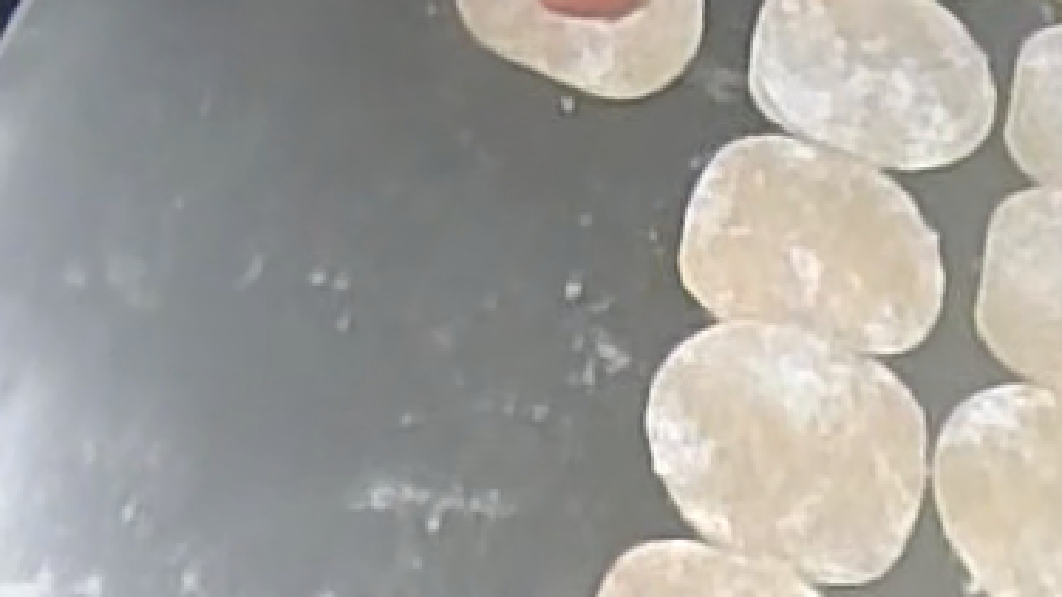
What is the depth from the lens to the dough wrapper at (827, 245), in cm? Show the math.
Opposite edges: (683, 213), (944, 274)
Real size across the line of sight ≈ 8.8 cm
Size in pixels = sqrt((944 - 683)^2 + (274 - 213)^2) = 268 px
Focal length ≈ 1940 px
Distance = focal length * real size / size in pixels = 1940 * 8.8 / 268 = 63.7 cm
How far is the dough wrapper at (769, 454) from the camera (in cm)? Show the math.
Opposite edges: (649, 454), (928, 454)
Real size across the line of sight ≈ 8.5 cm
Size in pixels = 928 - 649 = 279 px
Distance = focal length * real size / size in pixels = 1940 * 8.5 / 279 = 59.1 cm
